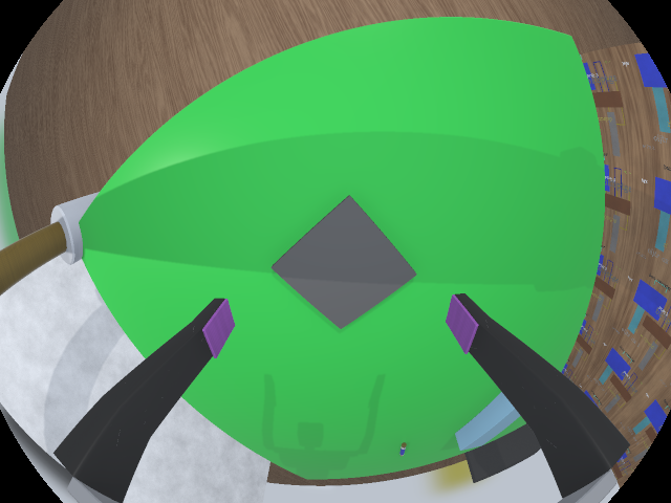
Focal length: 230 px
**Question:** Please compute the straight-line distance between the tile @ <344, 264> and the block @ <486, 423>. A rough figure will do. Use a full sentence.
**Answer:** The direct distance between the tile @ <344, 264> and the block @ <486, 423> works out to 393 millimetres.

**Question:** Estimate depth: the block @ <486, 423>. A rough figure will do. Use a full sentence.
**Answer:** The block @ <486, 423> is at a depth of 257 millimetres.

**Question:** Could you figure out which of the spot at <348, 106> and the tile @ <344, 264> is farther away? Use a full sentence.
**Answer:** Between the spot at <348, 106> and the tile @ <344, 264>, the more distant from the lens is the tile @ <344, 264>.

**Question:** How far into the scene is the spot at <279, 370>, counting from the camera? A rough figure will do. Use a full sentence.
**Answer:** The depth of the spot at <279, 370> is 232 millimetres.

**Question:** Find which of the spot at <452, 110> and the spot at <366, 423> lies farther from the camera. Use a full sentence.
**Answer:** Of the spot at <452, 110> and the spot at <366, 423>, the more distant from the viewpoint is the spot at <366, 423>.

